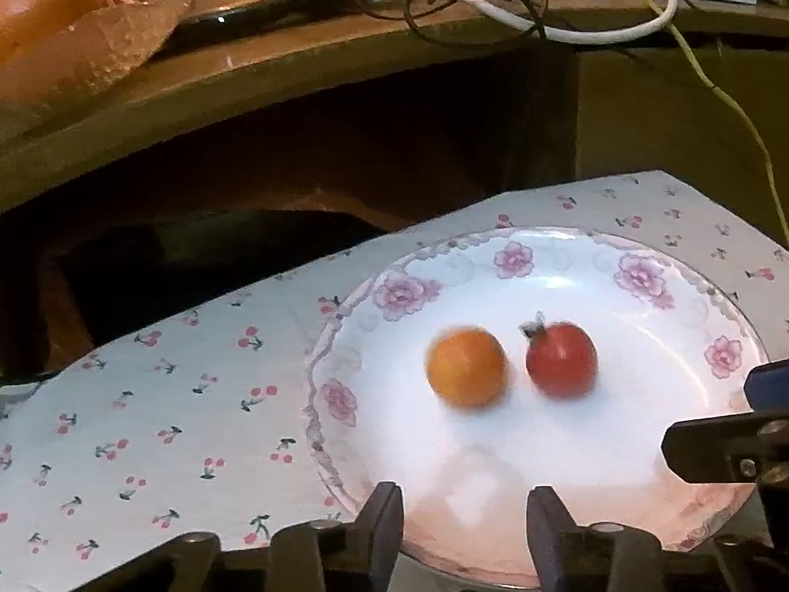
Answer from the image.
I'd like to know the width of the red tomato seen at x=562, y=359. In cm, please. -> 2.9 centimetres
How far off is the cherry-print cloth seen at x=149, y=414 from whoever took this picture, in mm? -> 256 millimetres
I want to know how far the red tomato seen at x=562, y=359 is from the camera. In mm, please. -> 225 millimetres
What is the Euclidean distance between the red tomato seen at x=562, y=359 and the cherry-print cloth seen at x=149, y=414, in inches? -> 7.8 inches
